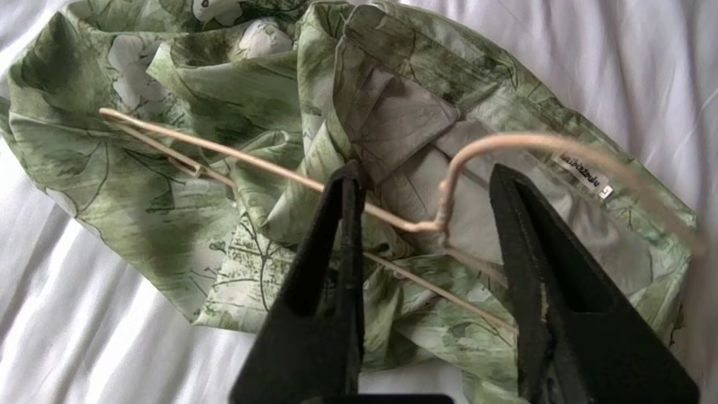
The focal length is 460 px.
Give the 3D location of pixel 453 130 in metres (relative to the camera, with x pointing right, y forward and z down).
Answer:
(0.067, 0.318, -0.050)

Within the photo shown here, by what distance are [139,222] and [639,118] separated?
14.76 inches

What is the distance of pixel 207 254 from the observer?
324 millimetres

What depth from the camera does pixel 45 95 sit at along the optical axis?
285mm

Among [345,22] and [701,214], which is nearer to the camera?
[345,22]

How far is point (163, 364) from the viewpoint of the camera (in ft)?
1.134

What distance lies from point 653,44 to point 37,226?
48.2cm

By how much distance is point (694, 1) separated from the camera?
341 millimetres

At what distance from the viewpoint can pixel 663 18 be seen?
1.119ft

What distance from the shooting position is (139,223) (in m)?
0.306

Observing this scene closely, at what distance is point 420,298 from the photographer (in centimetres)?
31.4

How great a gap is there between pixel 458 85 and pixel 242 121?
0.488 feet

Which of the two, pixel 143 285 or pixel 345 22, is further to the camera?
pixel 143 285

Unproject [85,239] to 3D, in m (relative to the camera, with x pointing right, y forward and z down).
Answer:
(-0.195, 0.340, 0.027)

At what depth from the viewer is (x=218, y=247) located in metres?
0.325

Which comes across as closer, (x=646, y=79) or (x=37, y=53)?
(x=37, y=53)

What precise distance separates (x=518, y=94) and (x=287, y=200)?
0.607 ft

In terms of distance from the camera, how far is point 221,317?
0.301 meters

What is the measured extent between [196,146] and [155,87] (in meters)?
0.044

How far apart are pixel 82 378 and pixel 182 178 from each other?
0.167 metres

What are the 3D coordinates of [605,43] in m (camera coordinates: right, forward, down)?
(0.193, 0.341, -0.124)
